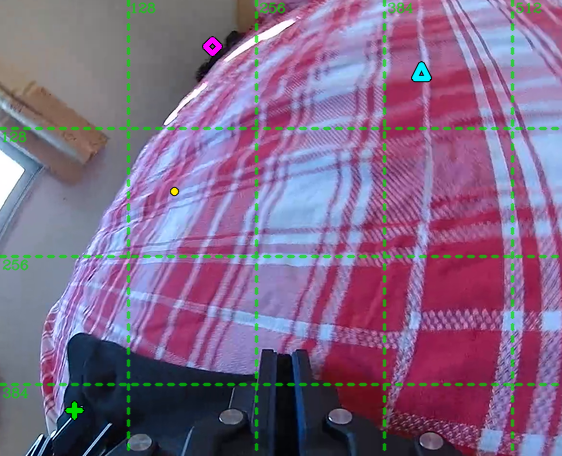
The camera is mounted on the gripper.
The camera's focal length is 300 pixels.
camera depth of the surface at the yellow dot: 40.8 centimetres
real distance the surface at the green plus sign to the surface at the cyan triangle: 49.1 centimetres
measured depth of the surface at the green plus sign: 21.9 centimetres
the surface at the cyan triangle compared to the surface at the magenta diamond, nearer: the surface at the cyan triangle
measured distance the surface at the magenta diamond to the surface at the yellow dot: 175.3 centimetres
